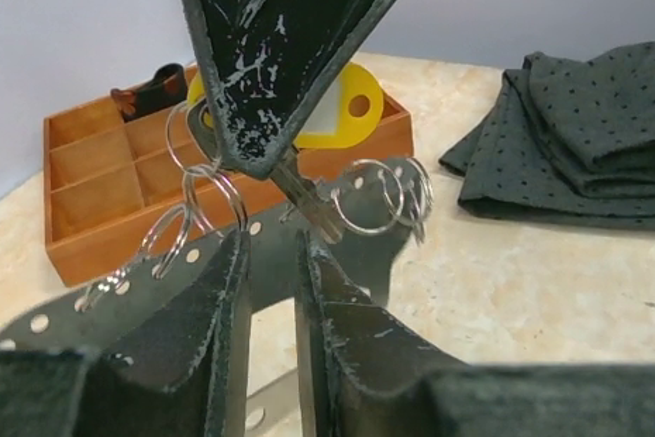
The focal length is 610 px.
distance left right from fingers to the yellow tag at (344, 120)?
That's 17 mm to the right.
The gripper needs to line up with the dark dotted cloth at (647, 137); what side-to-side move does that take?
Around 284 mm to the right.
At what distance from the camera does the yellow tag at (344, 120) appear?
Roughly 149 mm from the viewpoint.
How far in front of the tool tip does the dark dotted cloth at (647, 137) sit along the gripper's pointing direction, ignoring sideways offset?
Around 234 mm to go.
